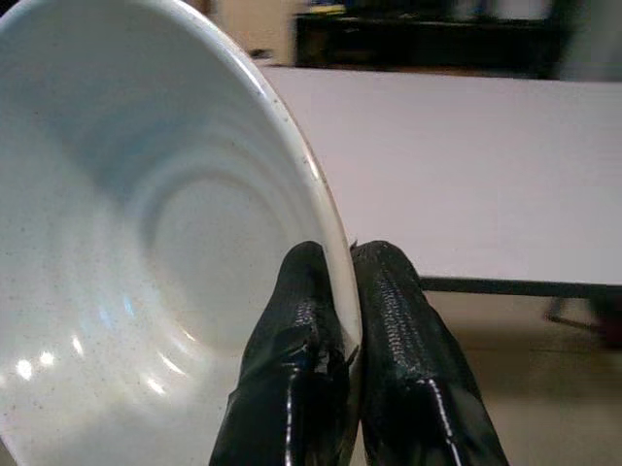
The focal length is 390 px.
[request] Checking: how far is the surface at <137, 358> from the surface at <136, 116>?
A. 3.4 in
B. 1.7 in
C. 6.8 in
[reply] A. 3.4 in
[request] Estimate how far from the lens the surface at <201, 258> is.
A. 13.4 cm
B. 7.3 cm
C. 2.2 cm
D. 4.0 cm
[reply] A. 13.4 cm
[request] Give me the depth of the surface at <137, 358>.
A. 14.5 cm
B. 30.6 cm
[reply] A. 14.5 cm
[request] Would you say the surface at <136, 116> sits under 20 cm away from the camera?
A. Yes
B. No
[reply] A. Yes
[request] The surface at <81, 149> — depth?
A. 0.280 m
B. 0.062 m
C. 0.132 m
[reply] C. 0.132 m
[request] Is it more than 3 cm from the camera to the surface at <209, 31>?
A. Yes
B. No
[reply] A. Yes
